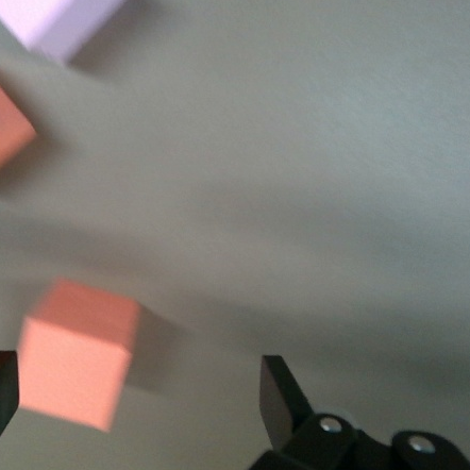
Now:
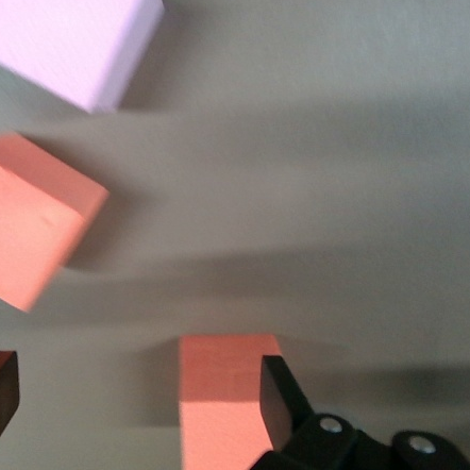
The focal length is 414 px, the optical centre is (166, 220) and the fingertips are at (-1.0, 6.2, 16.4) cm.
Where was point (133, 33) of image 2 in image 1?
[86, 1]
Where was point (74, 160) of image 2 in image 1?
[14, 92]
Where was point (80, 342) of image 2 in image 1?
out of view
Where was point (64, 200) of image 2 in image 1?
out of view
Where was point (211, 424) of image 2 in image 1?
[53, 349]
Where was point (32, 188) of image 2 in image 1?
out of view
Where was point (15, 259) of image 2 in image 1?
out of view
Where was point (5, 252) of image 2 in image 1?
out of view
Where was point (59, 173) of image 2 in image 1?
out of view
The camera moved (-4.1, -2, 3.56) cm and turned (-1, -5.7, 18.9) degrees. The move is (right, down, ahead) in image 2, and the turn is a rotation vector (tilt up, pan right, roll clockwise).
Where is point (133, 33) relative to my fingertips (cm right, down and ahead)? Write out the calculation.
In image 1: (86, 1)
Lens distortion: small
Corrected for the turn = (86, 1) rotated by (1, 5.7, -18.9) degrees = (60, 27)
Shift in x = 60 − 133 = -73 px
Pixels from centre = 60 − 166 = -106 px
Depth = (focal length × move right − pixels from centre × move ahead) / shift = (414 × (-4.1) − (-106) × 3.56) / (-73) = (-1697.4 − (-377.36)) / (-73) = -1320.04 / (-73) = 18.1 cm
Right of the camera = (x − centre x) × depth / focal length = (133 − 166) × 18.1 / 414 = -1.4 cm
Down from the camera = (y − centre y) × depth / focal length = (33 − 220) × 18.1 / 414 = -8.2 cm
From the fingertips = (right, down, depth) − fingertips = (-1.4, -8.2, 18.1) − (-1.0, 6.2, 16.4) = (-0.4, -14.4, 1.7) cm
Between the fingers? no
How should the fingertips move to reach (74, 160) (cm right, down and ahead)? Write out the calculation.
In image 1: (14, 92)
Lens distortion: small
Corrected for the turn = (14, 92) rotated by (1, 5.7, -18.9) degrees = (25, 137)
Shift in x = 25 − 74 = -49 px
Pixels from centre = 25 − 166 = -141 px
Depth = (focal length × move right − pixels from centre × move ahead) / shift = (414 × (-4.1) − (-141) × 3.56) / (-49) = (-1697.4 − (-501.96)) / (-49) = -1195.44 / (-49) = 24.4 cm
Right of the camera = (x − centre x) × depth / focal length = (74 − 166) × 24.4 / 414 = -5.4 cm
Down from the camera = (y − centre y) × depth / focal length = (160 − 220) × 24.4 / 414 = -3.5 cm
From the fingertips = (right, down, depth) − fingertips = (-5.4, -3.5, 24.4) − (-1.0, 6.2, 16.4) = (-4.4, -9.7, 8.0) cm
Between the fingers? no
